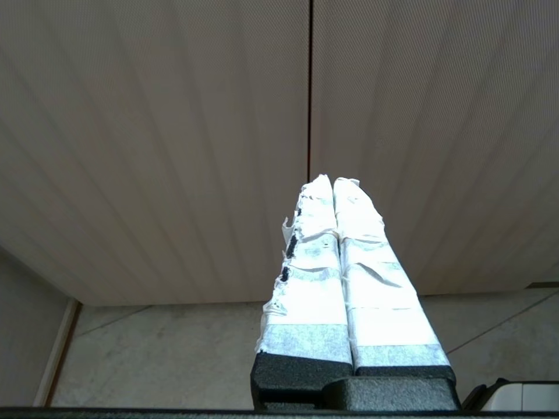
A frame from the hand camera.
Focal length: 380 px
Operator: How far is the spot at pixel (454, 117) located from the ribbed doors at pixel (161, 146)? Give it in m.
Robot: roughly 0.285 meters
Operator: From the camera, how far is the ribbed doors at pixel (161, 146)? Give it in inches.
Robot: roughly 15.0 inches
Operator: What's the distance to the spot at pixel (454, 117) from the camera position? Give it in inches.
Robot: roughly 13.7 inches
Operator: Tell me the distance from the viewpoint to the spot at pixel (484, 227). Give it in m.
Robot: roughly 0.513 meters
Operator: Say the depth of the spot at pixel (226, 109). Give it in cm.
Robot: roughly 34.4 centimeters
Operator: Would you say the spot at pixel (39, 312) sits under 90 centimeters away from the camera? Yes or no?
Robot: yes
